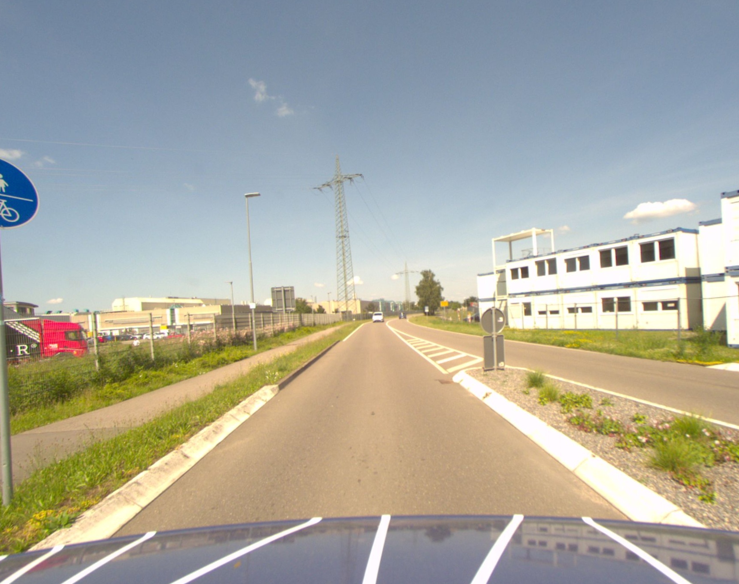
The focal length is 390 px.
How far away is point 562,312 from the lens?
26.7 m

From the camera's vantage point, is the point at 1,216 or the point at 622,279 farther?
the point at 622,279

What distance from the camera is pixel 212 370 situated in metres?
14.2

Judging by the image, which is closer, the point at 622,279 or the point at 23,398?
the point at 23,398

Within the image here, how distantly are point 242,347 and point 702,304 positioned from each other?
25.2 m

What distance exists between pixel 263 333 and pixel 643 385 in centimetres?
2120

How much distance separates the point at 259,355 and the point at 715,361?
17077 millimetres

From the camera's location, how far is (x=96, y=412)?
8.21 meters

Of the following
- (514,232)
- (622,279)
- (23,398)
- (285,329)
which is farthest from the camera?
(514,232)

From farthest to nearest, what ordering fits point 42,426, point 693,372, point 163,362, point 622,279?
point 622,279 > point 163,362 > point 693,372 > point 42,426

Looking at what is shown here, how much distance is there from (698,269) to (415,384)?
21.4 m

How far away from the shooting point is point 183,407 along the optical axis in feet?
24.4

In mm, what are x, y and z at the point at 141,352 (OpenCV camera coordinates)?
(-6896, 1874, 12103)

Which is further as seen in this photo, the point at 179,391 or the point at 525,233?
the point at 525,233

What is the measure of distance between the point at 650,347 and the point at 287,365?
11.0 metres

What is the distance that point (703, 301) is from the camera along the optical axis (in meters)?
21.2

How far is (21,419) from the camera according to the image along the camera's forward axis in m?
7.72

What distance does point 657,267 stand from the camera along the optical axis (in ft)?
70.5

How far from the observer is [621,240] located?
76.1 ft

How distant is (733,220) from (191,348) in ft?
66.5

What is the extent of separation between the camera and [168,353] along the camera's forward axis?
13692mm

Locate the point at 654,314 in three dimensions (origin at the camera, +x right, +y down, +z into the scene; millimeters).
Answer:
(16292, 1317, 21596)

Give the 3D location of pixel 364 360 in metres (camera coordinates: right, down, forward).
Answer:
(-0.14, 2.51, 13.98)
